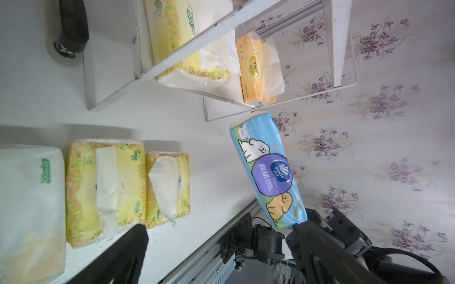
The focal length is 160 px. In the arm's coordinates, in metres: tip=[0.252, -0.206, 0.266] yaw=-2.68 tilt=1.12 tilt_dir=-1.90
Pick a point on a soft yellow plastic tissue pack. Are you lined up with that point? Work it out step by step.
Soft yellow plastic tissue pack: at (84, 229)
Where the gripper would land if lowered vertically: (93, 201)
Offset right in the image ≈ -0.004 m
Offset up in the image ≈ -0.029 m
Image right, in the arm's axes = (cos(yaw), sin(yaw)) = (cos(-2.68), sin(-2.68)) = (-0.895, -0.445)
Image up, in the arm's axes = (-sin(yaw), cos(yaw)) = (0.445, -0.895)
Move = offset right × image right + offset up × image up = -0.004 × (-0.895, -0.445) + (-0.029) × (0.445, -0.895) = (-0.009, 0.028) m
Goal = tip + move = (0.252, -0.206) + (-0.009, 0.028) = (0.243, -0.178) m
Distance to move = √((-0.009)² + 0.028²) = 0.029 m
Lined up (within 0.02 m)? 0.029 ≥ 0.02, so no
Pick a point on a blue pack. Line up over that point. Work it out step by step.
Blue pack: at (255, 133)
Where the gripper would land if lowered vertically: (93, 201)
Offset right in the image ≈ 0.096 m
Offset up in the image ≈ 0.079 m
Image right, in the arm's axes = (cos(yaw), sin(yaw)) = (cos(-2.68), sin(-2.68)) = (-0.895, -0.445)
Image up, in the arm's axes = (-sin(yaw), cos(yaw)) = (0.445, -0.895)
Move = offset right × image right + offset up × image up = 0.096 × (-0.895, -0.445) + 0.079 × (0.445, -0.895) = (-0.051, -0.113) m
Goal = tip + move = (0.252, -0.206) + (-0.051, -0.113) = (0.201, -0.319) m
Distance to move = √((-0.051)² + (-0.113)²) = 0.124 m
Lined up already (within 0.02 m)? 0.124 ≥ 0.02, so no
